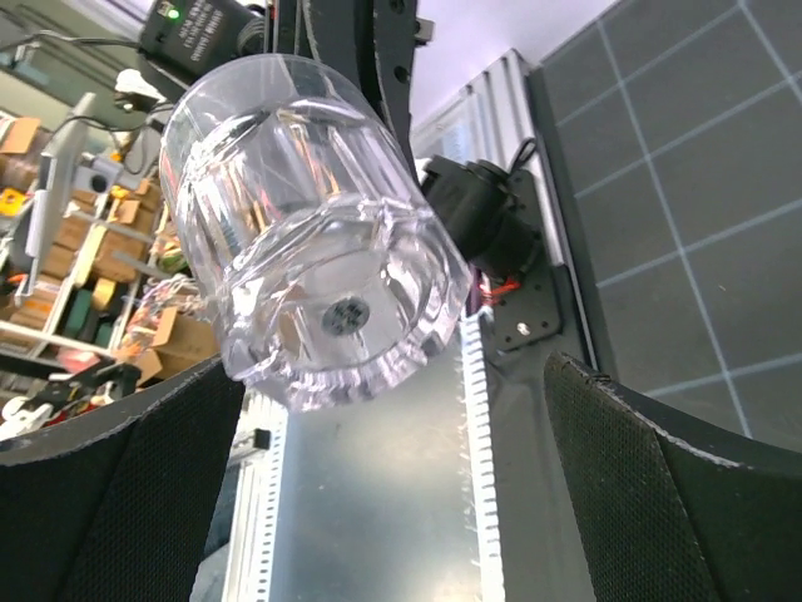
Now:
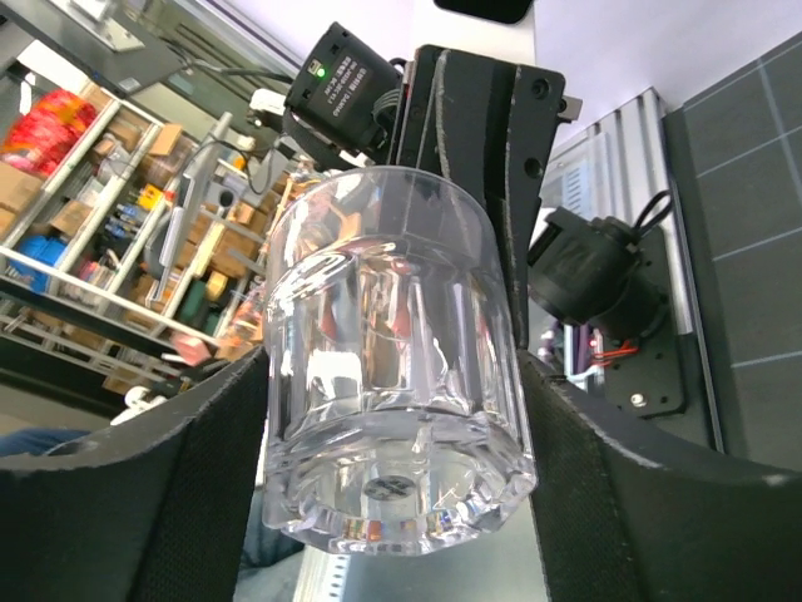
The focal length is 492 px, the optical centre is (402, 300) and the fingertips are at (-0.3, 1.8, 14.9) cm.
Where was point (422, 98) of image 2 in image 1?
[289, 17]
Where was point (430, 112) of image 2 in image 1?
[299, 28]
